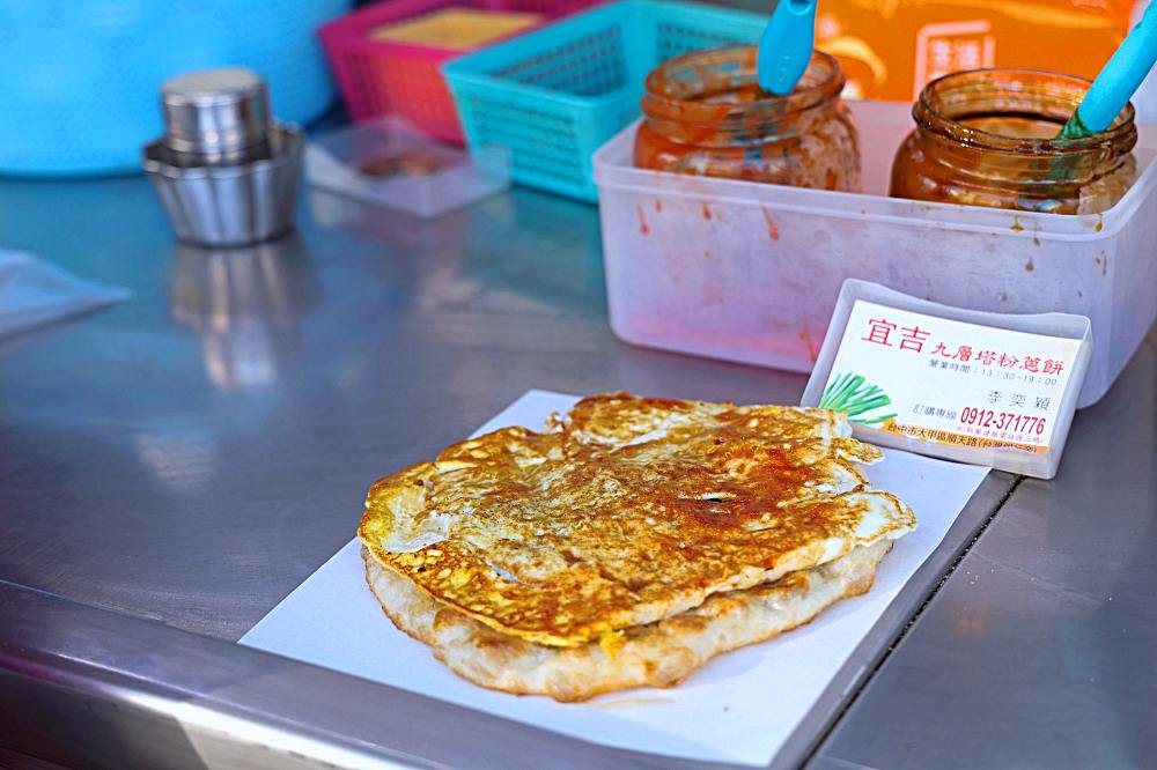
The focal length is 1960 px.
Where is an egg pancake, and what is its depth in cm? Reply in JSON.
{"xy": [627, 513], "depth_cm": 71.1}
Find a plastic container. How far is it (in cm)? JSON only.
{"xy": [405, 169], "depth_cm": 109.1}
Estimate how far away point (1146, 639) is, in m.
0.679
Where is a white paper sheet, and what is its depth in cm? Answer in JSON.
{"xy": [634, 720], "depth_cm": 64.7}
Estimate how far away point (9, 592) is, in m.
0.734
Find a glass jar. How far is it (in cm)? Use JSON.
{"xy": [1011, 146], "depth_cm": 76.3}
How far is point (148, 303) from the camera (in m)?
0.963
